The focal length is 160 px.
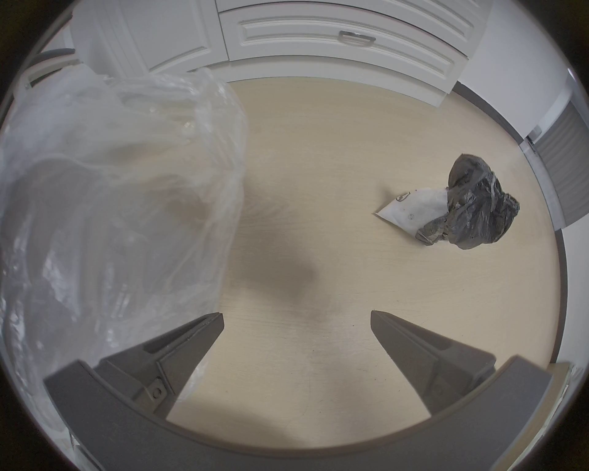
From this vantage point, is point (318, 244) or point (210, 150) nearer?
point (318, 244)

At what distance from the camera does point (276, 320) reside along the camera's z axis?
20.1 cm

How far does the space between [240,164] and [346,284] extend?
0.28m

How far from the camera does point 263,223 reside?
243mm

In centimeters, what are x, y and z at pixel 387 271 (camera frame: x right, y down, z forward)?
(14.1, 5.3, 21.6)

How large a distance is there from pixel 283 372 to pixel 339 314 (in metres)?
0.11

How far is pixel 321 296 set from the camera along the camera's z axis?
210 millimetres

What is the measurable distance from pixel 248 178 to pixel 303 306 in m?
0.23

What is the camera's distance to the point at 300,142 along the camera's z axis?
295 mm

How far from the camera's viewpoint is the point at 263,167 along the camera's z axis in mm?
276

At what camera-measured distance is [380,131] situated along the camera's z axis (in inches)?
12.22

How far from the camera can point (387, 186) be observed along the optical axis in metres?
0.26

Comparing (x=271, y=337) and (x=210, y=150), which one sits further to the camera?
(x=210, y=150)

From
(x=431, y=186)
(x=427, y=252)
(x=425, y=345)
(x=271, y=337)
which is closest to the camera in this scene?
(x=425, y=345)

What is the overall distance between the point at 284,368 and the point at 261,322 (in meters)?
0.07

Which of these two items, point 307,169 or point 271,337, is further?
point 307,169

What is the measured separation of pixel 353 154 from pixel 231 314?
0.35 m

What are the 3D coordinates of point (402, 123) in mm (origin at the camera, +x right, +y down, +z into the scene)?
(296, -308, 328)

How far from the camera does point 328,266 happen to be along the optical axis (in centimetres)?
22.2

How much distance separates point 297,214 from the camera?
0.25 meters

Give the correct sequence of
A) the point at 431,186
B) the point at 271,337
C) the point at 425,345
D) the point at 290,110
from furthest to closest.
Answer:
the point at 290,110 > the point at 431,186 > the point at 271,337 > the point at 425,345

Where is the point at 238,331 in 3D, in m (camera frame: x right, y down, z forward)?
(-0.078, 0.135, 0.196)

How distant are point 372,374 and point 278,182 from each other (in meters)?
0.34
